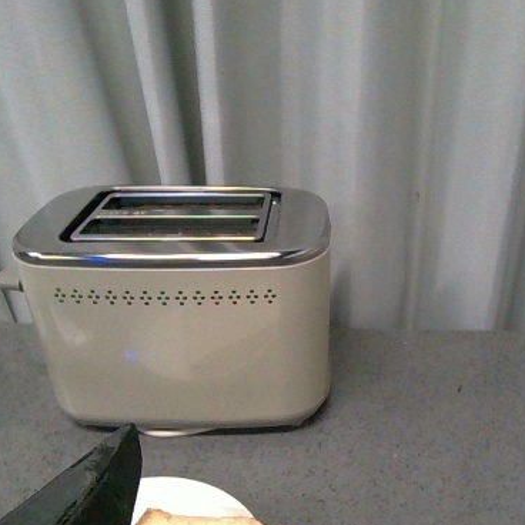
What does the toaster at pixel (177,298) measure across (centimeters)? The toaster at pixel (177,298): about 23.5 cm.
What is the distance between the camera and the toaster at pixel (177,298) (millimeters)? It's roughly 427 mm from the lens.
